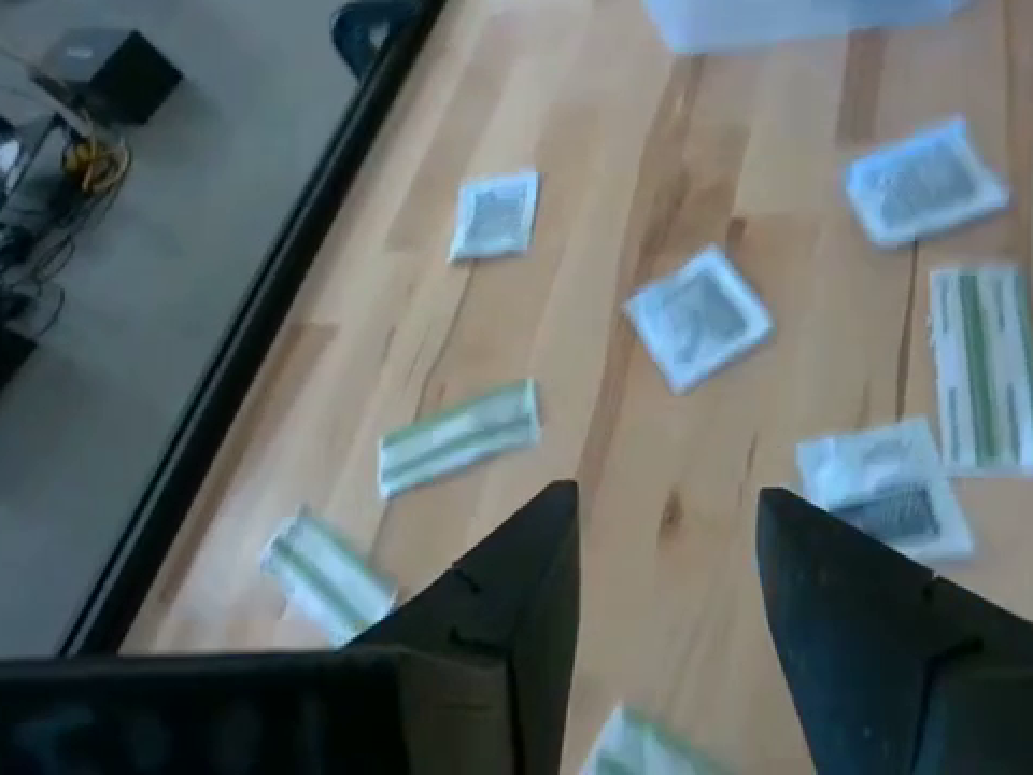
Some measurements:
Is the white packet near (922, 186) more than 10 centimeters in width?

No

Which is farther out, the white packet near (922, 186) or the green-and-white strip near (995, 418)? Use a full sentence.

When the white packet near (922, 186) and the green-and-white strip near (995, 418) are compared by camera distance, the farther is the white packet.

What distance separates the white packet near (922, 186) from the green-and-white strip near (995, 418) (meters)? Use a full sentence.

The white packet near (922, 186) and the green-and-white strip near (995, 418) sit about 0.117 meters from each other.

